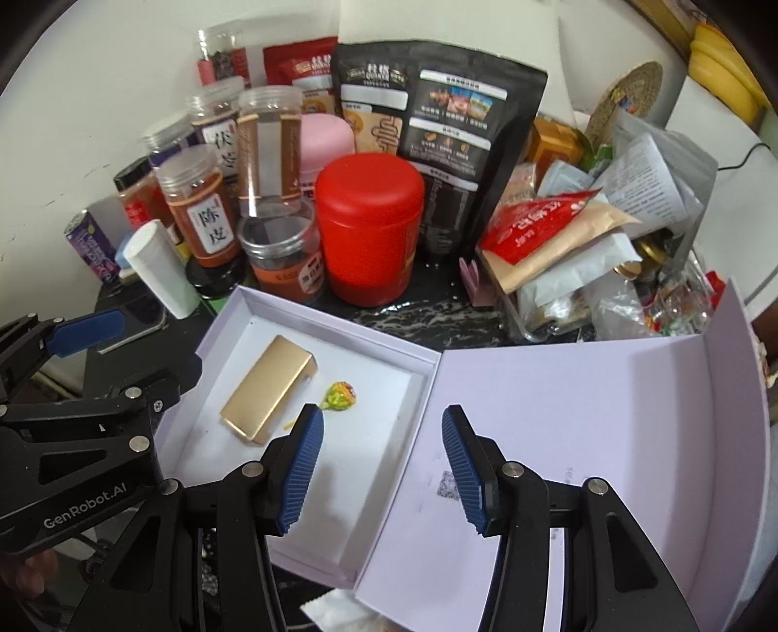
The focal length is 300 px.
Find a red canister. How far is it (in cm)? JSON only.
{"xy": [368, 196], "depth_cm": 22.3}
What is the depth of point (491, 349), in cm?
22.7
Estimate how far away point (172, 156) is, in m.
0.193
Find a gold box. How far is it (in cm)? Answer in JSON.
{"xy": [252, 411], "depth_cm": 24.2}
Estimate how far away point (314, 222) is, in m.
0.268
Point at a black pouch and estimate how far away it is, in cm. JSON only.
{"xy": [455, 110], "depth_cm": 21.9}
